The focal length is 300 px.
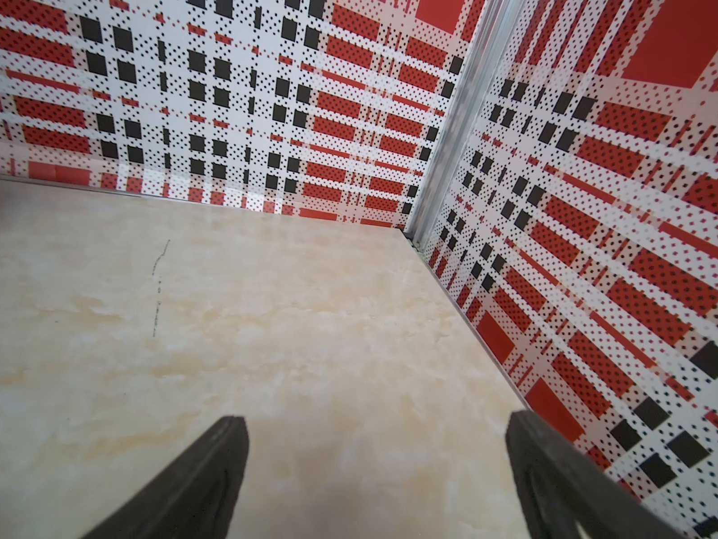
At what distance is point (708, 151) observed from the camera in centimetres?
24.4

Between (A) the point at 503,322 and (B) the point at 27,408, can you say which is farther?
(A) the point at 503,322

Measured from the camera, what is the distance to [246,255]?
1.304 ft

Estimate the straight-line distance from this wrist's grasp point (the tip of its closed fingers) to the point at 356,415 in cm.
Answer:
17.7

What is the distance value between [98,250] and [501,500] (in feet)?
1.45

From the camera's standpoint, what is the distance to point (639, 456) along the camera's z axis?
0.28 metres

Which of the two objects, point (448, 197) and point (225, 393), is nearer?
point (225, 393)

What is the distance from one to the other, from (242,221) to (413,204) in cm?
32.2

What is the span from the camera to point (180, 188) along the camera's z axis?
1.597ft

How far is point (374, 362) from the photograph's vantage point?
0.31 meters

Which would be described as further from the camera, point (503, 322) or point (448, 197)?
point (448, 197)

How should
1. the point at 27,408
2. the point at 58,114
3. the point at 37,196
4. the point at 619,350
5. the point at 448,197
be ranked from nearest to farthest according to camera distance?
the point at 27,408 < the point at 619,350 < the point at 37,196 < the point at 58,114 < the point at 448,197

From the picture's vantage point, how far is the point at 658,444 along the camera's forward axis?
0.26 meters

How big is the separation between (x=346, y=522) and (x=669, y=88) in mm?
440

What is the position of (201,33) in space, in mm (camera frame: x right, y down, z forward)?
(-204, -285, 396)

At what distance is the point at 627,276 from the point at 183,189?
23.49 inches

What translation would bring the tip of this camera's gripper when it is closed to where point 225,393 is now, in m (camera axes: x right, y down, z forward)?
(-0.110, 0.042, 0.149)

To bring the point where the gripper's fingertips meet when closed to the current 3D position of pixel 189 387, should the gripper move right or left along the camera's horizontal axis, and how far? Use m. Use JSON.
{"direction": "left", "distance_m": 0.137}

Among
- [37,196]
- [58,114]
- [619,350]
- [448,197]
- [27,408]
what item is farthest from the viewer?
[448,197]

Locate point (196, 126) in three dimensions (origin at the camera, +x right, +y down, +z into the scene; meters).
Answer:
(-0.238, -0.196, 0.453)

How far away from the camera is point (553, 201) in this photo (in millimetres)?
371

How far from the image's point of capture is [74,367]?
0.764 ft

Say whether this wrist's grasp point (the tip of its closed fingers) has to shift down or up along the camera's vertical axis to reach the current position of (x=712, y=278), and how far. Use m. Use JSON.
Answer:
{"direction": "up", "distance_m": 0.042}

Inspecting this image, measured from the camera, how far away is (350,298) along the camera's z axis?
0.39m

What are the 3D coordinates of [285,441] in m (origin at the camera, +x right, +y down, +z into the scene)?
(-0.054, 0.119, 0.228)

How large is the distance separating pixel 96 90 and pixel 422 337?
0.51 metres

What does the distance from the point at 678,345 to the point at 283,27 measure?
21.92 inches
